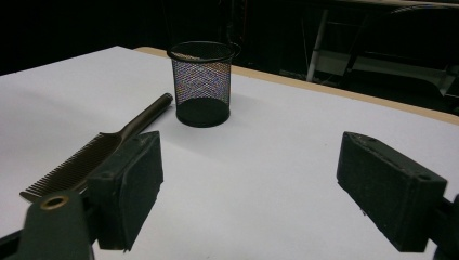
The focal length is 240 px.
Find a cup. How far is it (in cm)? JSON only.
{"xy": [202, 81], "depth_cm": 29.5}
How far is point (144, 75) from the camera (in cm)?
47.9
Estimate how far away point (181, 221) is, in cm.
21.2
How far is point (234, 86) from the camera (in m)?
0.453
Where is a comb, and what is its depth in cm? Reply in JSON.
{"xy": [92, 157], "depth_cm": 26.5}
